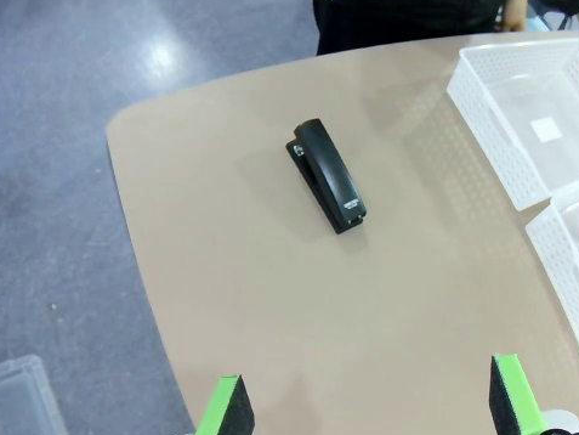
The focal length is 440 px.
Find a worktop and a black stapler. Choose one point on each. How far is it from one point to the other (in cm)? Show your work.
Worktop: pixel (301, 320), depth ≈ 43.5 cm
Black stapler: pixel (327, 175), depth ≈ 43.4 cm
Gap across the image ≈ 14.6 cm
Depth gap = 43.5 − 43.4 = 0.1 cm
Straight-line distance = √(gap across the image² + depth gap²) = √(14.6² + 0.1²) = 14.6 cm
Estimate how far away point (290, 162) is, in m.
0.484
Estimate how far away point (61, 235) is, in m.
1.305
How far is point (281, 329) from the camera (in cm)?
42.9
